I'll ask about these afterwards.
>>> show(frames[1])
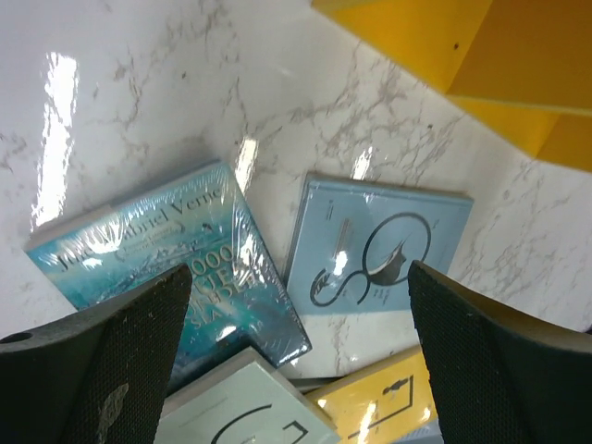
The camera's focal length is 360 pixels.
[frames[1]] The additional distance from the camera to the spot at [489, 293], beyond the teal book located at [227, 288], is 0.22 m.
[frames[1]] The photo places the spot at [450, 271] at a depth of 0.47 m.
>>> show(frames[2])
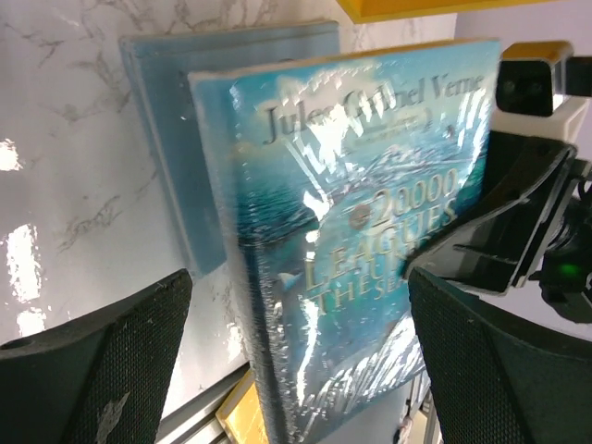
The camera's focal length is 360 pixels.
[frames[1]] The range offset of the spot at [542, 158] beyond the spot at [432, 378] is 0.31 m.
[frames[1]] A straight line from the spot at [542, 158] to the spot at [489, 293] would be 0.21 m long.
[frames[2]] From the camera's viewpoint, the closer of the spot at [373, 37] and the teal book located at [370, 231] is the teal book located at [370, 231].
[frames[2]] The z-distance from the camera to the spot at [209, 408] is 0.30 m.
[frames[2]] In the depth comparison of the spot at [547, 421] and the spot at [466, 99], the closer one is the spot at [547, 421].
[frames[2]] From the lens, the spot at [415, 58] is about 0.16 m away.
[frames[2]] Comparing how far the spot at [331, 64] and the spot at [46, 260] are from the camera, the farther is the spot at [46, 260].
